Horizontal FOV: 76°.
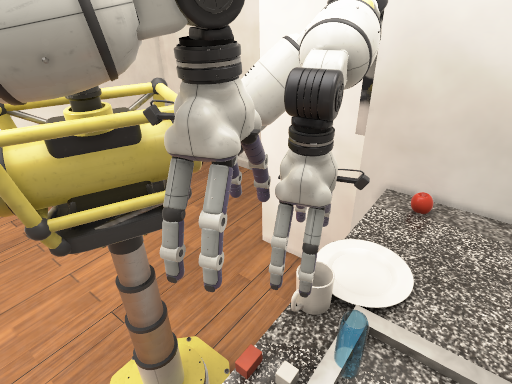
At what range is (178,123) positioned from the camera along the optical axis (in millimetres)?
393

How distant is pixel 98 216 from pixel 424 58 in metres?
1.069

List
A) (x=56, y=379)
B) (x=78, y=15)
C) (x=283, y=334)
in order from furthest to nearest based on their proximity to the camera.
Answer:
(x=56, y=379) → (x=283, y=334) → (x=78, y=15)

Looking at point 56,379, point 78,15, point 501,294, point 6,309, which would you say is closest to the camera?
point 78,15

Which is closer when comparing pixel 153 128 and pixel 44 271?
pixel 153 128

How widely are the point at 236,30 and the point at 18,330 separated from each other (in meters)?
2.816

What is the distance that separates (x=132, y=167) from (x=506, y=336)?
955 millimetres

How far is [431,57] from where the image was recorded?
1021 millimetres

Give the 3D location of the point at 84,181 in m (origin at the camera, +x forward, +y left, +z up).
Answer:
(0.783, 0.413, 0.025)

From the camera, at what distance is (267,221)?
7.756 ft

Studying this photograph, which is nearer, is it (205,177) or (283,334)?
(283,334)

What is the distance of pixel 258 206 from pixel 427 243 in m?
1.960

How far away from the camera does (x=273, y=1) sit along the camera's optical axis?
1.644 metres

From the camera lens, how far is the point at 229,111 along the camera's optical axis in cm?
41.1

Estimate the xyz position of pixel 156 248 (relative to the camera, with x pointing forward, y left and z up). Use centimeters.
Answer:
(242.7, 74.3, -42.2)

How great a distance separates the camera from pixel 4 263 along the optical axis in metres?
2.320

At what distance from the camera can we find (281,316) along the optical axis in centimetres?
78.1

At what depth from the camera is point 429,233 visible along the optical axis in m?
1.043

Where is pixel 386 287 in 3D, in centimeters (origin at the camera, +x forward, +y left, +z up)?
(84.5, -33.9, -24.8)

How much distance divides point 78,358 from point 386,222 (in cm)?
166.3

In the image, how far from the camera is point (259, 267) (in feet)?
7.317

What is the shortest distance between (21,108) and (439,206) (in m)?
1.354

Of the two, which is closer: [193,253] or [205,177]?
[193,253]
